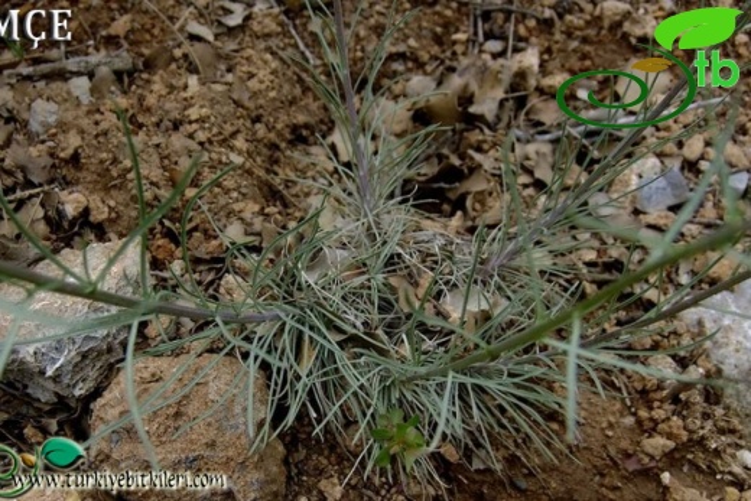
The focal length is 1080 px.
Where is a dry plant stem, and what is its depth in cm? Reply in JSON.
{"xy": [588, 127], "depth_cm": 57.4}
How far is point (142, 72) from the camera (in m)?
0.58
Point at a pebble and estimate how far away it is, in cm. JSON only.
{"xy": [663, 191], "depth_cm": 55.9}
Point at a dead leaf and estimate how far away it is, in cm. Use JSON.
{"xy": [472, 303], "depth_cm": 51.1}
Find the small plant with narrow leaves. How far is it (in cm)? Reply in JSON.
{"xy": [399, 439], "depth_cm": 45.9}
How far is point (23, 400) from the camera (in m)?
0.47
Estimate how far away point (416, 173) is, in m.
0.57
